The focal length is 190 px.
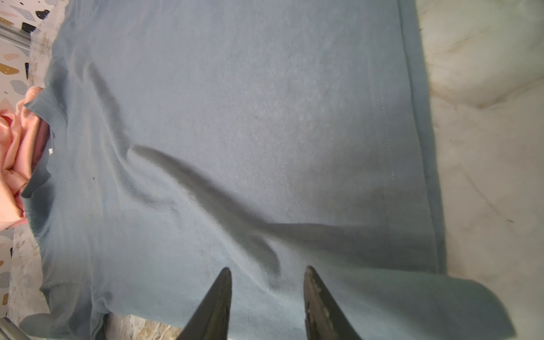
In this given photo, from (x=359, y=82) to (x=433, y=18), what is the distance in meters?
0.052

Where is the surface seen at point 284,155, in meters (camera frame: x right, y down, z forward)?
(0.013, -0.010, 0.155)

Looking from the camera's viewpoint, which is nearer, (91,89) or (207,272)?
(207,272)

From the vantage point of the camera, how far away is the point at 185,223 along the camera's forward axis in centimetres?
19.8

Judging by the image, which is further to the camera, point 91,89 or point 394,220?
point 91,89

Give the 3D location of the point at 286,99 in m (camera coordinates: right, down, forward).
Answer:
(0.015, -0.053, 0.158)

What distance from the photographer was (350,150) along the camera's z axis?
5.29 inches

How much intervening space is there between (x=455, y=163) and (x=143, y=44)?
355 mm

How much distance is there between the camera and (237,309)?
16.6 cm

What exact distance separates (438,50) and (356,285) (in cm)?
14.7

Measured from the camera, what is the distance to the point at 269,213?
0.516 ft

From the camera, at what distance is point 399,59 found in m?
0.124

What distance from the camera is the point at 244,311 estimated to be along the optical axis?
0.163 meters

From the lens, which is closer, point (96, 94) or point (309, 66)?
point (309, 66)

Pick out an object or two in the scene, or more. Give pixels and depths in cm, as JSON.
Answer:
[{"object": "grey shirt", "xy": [235, 118], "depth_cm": 17.9}]

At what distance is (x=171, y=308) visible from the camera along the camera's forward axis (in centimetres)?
20.2

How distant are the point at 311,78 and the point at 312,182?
0.077 metres

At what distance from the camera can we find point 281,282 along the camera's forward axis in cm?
14.5
